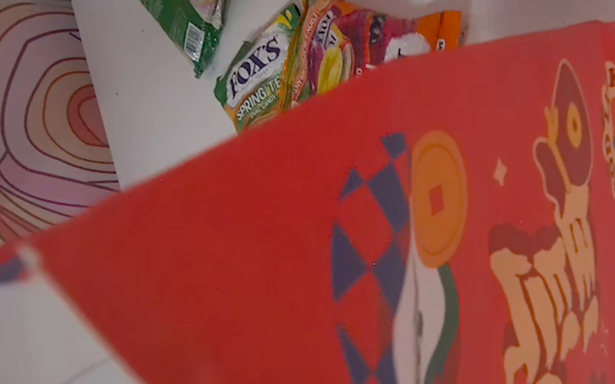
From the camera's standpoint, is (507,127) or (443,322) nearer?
(443,322)

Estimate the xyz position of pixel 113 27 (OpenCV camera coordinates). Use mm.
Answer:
(-253, -208, 767)

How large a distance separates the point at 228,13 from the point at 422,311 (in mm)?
525

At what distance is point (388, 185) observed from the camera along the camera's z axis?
0.296 ft

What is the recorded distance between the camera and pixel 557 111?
0.154 meters

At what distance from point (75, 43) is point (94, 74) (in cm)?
9.9

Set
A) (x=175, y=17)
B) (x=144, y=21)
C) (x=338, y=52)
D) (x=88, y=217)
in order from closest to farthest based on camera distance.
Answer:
(x=88, y=217), (x=338, y=52), (x=175, y=17), (x=144, y=21)

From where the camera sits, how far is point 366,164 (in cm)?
8.8

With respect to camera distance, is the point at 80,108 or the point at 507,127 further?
the point at 80,108

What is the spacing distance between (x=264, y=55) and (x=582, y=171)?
370mm

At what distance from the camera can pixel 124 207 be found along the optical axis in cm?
6.5

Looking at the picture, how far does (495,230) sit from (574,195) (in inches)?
2.36

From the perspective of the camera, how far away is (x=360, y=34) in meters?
0.383

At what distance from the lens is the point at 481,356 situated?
0.337ft

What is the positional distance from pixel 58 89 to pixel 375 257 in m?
0.888

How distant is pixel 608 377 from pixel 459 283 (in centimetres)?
10.2

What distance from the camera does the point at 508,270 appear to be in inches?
4.59

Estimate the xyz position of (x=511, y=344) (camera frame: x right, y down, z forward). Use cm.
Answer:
(5.0, 3.5, 11.2)

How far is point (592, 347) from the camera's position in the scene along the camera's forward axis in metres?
0.148

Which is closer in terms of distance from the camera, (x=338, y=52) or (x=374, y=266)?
(x=374, y=266)

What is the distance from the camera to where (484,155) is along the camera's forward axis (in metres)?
0.116

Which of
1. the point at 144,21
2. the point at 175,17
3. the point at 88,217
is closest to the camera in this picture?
the point at 88,217

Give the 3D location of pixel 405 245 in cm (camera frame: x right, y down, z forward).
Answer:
(1.9, 0.9, 9.0)
